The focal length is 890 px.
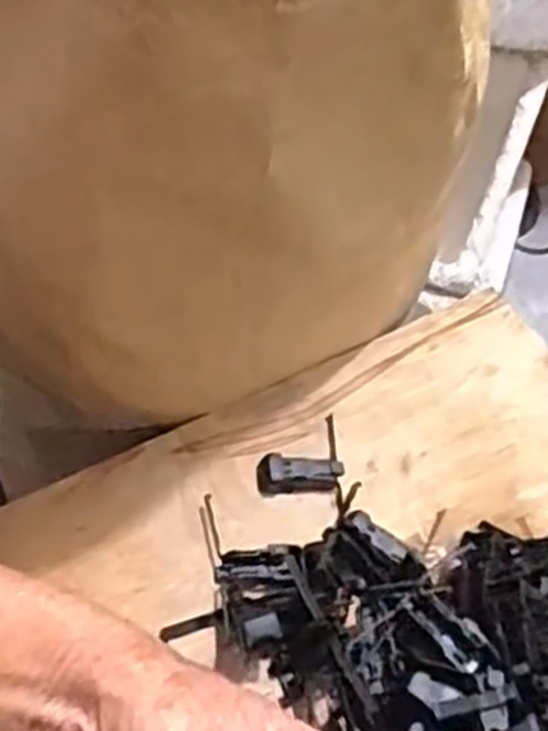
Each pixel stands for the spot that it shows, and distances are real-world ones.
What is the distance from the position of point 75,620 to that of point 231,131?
0.190 meters

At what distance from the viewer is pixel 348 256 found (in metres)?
0.491

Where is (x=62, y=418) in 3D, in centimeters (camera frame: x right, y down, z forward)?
(-13.7, 3.3, 57.4)

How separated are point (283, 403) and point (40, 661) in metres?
0.291

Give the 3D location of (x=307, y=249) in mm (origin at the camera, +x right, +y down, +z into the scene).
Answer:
(17, -60, 457)

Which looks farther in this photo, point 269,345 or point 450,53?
point 269,345

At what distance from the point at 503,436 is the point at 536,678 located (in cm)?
18.6

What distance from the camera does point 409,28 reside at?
14.88 inches

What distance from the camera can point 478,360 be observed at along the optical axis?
62.3 cm

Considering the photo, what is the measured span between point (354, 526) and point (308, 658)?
0.289 feet

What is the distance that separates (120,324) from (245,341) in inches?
3.07

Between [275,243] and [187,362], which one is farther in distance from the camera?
[187,362]

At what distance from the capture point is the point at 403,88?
0.414 m

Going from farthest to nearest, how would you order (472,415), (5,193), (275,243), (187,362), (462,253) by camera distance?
(462,253)
(472,415)
(187,362)
(275,243)
(5,193)

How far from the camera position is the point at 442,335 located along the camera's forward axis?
631mm

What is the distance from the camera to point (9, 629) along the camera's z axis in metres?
0.308

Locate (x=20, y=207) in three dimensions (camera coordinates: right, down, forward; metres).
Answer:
(-0.116, -0.072, 0.392)

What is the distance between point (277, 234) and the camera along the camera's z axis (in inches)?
17.01

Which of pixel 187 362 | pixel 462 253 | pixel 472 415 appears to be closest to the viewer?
pixel 187 362

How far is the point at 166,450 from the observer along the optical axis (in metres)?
0.549

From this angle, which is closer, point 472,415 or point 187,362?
point 187,362

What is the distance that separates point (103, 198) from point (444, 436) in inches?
11.90

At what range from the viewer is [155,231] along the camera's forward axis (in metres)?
0.394
